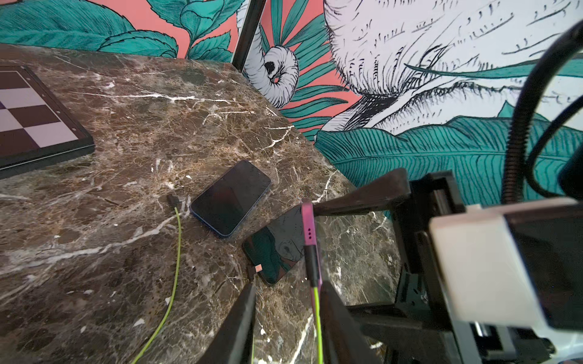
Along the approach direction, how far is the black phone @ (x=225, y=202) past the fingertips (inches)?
approximately 8.0 in
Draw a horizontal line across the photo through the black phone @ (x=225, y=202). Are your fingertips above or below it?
below
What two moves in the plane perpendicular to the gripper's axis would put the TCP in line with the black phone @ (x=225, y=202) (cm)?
left 9.4 cm / down 9.0 cm
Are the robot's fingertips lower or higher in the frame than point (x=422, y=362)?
higher
